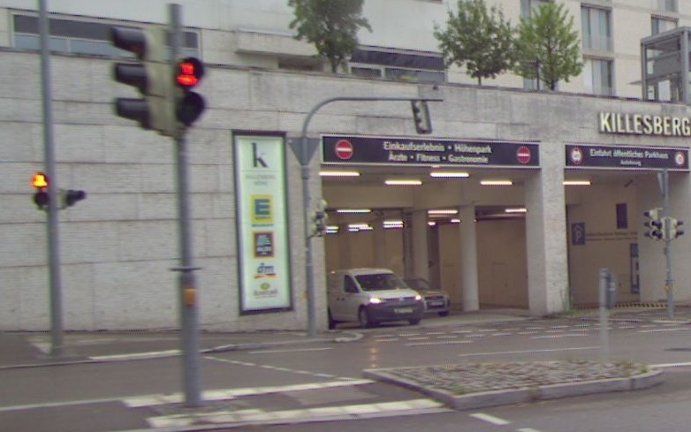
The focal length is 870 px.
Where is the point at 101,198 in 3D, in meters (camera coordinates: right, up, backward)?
(-5.61, 0.38, -22.52)

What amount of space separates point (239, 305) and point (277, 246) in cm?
176

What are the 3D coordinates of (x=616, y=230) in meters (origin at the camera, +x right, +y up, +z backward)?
(11.72, -0.57, -36.62)

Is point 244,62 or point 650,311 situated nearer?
point 650,311

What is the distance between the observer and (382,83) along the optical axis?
84.2 ft

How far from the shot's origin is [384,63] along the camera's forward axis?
103 ft

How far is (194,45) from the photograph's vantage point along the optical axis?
94.0ft

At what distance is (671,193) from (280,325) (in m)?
16.0

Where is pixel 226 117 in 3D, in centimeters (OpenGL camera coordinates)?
(-293, 242, -2385)

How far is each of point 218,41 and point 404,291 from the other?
9.63 metres

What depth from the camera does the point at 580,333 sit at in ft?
59.1

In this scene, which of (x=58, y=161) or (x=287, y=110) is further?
(x=287, y=110)

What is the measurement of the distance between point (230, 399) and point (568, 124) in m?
22.2

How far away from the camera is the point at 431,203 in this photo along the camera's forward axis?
33.9 meters

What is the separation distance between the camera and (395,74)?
31.7 meters

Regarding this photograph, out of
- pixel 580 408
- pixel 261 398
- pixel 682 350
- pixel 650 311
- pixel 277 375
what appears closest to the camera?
pixel 580 408

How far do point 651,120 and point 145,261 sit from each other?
17597mm

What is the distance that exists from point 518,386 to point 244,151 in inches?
661

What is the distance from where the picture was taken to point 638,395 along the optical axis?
8.17 metres

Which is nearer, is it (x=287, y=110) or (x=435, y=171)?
(x=287, y=110)

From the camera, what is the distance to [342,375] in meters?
10.6

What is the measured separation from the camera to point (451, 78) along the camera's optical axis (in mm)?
32296

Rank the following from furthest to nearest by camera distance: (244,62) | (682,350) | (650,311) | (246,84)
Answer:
(244,62) → (650,311) → (246,84) → (682,350)
